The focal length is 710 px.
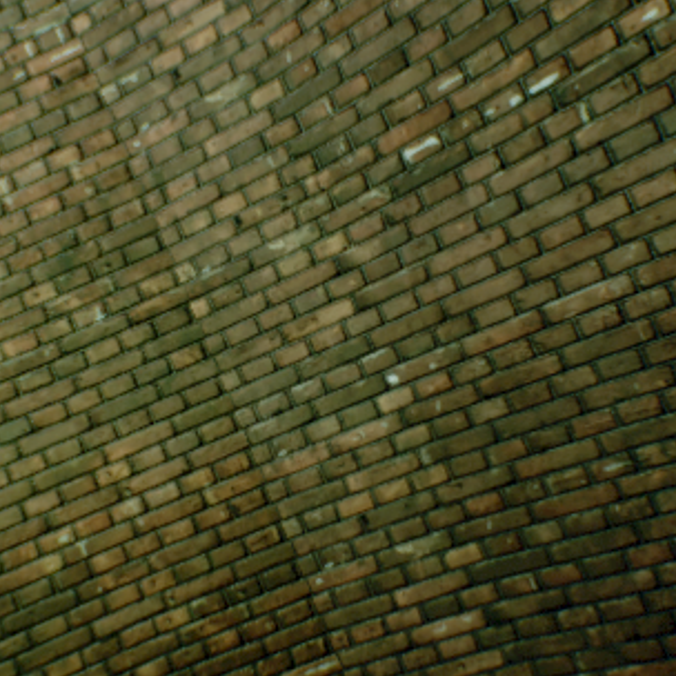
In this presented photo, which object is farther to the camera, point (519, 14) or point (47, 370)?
point (47, 370)

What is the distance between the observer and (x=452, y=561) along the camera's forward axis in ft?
10.1

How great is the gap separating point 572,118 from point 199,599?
8.51 feet

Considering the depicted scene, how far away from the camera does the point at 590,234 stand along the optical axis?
271cm

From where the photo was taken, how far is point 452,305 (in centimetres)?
298

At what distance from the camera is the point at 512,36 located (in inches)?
108

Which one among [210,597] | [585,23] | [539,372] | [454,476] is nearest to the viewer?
[585,23]

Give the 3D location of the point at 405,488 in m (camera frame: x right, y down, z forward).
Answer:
(0.29, 0.66, 3.12)

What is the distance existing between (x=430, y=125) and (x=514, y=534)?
1.73 metres

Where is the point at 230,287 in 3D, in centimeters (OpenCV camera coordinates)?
(-50, -23, 327)

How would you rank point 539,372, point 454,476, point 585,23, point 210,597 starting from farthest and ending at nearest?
point 210,597 → point 454,476 → point 539,372 → point 585,23

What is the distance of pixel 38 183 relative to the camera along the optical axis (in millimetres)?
3369

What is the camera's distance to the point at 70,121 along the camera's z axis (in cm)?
337

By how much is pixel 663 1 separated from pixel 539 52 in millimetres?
429

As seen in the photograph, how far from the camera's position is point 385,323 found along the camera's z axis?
10.2ft

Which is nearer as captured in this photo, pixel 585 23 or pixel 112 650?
pixel 585 23

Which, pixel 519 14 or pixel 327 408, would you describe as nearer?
pixel 519 14

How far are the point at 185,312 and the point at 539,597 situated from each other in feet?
6.55

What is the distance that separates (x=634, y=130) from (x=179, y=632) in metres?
2.85

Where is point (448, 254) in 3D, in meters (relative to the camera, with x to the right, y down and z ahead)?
(0.45, -0.34, 2.96)

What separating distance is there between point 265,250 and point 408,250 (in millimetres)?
652

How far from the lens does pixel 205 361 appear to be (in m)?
3.30

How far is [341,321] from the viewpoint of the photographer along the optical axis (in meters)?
3.15
